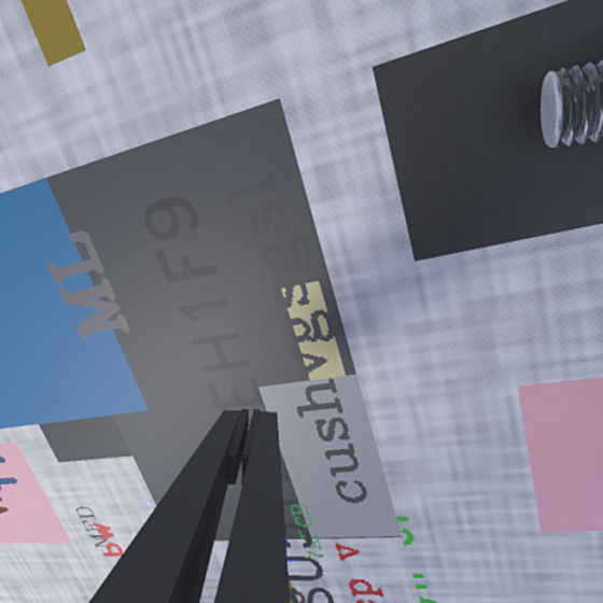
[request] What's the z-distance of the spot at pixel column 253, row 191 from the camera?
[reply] 12.2 cm
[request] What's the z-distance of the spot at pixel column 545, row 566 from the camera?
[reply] 14.4 cm
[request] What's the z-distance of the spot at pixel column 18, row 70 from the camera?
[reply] 12.5 cm
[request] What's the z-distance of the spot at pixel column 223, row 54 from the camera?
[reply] 11.1 cm
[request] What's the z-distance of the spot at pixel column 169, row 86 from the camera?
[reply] 11.7 cm
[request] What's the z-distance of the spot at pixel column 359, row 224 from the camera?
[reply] 11.9 cm
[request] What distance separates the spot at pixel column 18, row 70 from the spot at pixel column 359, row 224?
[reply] 9.8 cm
